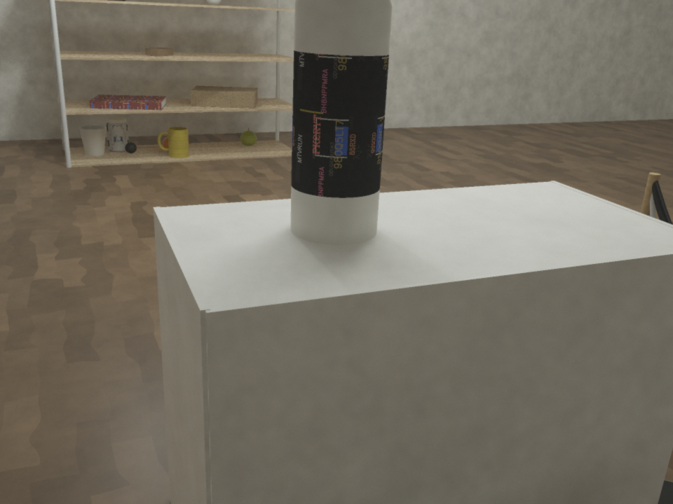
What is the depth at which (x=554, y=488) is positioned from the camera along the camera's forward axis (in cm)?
60.1

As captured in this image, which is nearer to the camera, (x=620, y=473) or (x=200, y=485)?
(x=200, y=485)

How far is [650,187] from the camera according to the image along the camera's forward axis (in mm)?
1161

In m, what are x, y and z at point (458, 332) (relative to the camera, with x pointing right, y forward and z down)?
(0.092, 0.491, 0.061)

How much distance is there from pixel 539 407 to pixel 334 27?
0.353m

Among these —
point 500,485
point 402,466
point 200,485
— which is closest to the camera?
point 200,485

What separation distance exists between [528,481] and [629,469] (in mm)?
125

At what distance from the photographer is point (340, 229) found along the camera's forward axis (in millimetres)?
532

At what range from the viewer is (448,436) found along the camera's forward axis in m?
0.526

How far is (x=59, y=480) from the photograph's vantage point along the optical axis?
0.750 m

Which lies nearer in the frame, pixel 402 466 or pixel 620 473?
pixel 402 466

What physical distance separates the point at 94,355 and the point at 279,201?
0.531 meters

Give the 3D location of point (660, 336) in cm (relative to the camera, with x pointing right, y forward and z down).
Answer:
(29.0, 58.3, 7.6)

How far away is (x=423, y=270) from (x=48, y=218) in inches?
54.82

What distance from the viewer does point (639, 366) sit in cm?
58.6

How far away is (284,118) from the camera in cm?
288.2

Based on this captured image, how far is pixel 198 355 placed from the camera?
17.16 inches

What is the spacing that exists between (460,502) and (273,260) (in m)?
0.267

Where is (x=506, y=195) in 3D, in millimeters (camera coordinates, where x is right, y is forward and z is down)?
(185, 707, -61)

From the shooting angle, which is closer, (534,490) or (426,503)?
(426,503)

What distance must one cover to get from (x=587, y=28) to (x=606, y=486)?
10.642 feet

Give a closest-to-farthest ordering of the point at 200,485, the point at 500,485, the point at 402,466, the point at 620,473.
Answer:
1. the point at 200,485
2. the point at 402,466
3. the point at 500,485
4. the point at 620,473

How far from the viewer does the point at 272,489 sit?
47.7 cm
